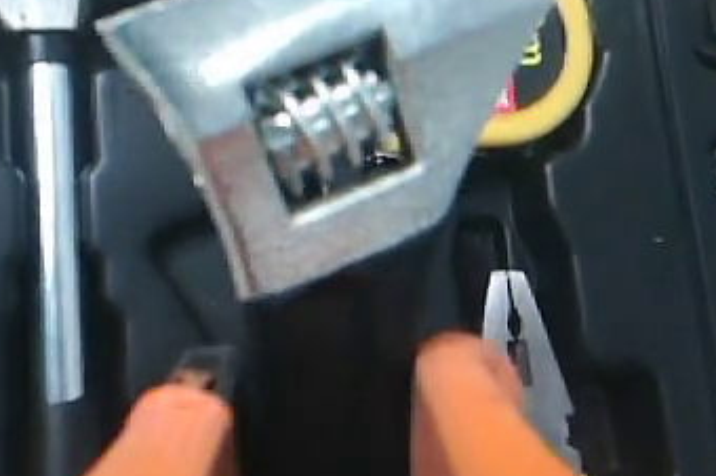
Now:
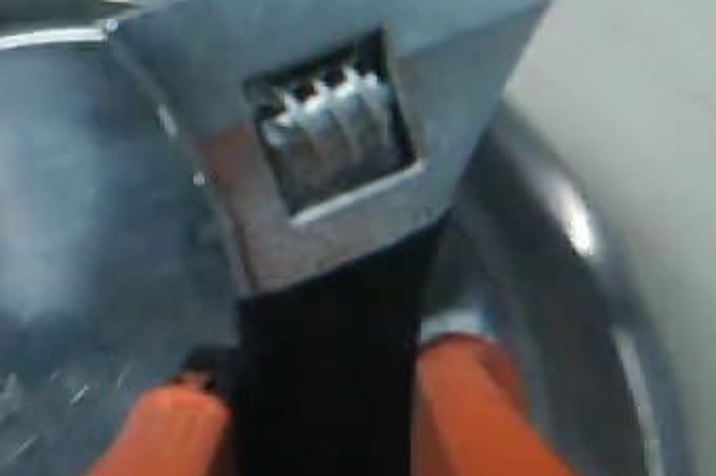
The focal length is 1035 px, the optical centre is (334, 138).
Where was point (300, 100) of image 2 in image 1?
moved
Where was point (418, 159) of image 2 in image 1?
moved
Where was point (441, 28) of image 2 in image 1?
moved
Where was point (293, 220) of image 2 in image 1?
moved
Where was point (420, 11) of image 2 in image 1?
moved
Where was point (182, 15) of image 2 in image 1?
moved
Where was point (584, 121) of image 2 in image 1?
out of view
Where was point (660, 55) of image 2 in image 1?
out of view
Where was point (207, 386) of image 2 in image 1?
on the gripper
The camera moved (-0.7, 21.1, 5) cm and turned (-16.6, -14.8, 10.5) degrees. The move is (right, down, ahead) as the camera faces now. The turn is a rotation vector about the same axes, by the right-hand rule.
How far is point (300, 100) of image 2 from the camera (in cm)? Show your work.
Match in image 1: it moved, so can't triangulate
Depth by eye ≈ 10.1 cm
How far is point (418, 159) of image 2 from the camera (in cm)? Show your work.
Match in image 1: it moved, so can't triangulate
Depth by eye ≈ 10.6 cm
